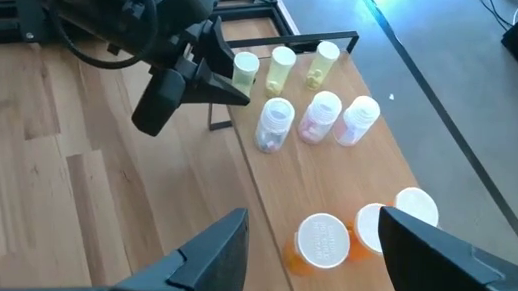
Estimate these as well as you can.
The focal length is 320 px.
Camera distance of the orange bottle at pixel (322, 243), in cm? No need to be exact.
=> Seen from the camera, the orange bottle at pixel (322, 243) lies at a depth of 27 cm.
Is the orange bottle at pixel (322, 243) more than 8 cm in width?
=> No.
